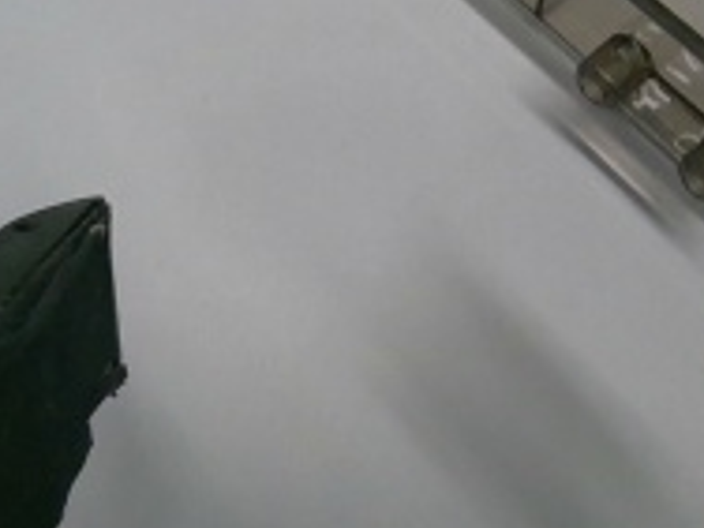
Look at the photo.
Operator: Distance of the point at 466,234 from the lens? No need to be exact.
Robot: About 16 centimeters.
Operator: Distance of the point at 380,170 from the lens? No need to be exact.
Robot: About 16 centimeters.
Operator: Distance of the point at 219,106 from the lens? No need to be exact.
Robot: About 17 centimeters.
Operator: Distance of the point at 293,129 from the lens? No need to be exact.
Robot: About 17 centimeters.
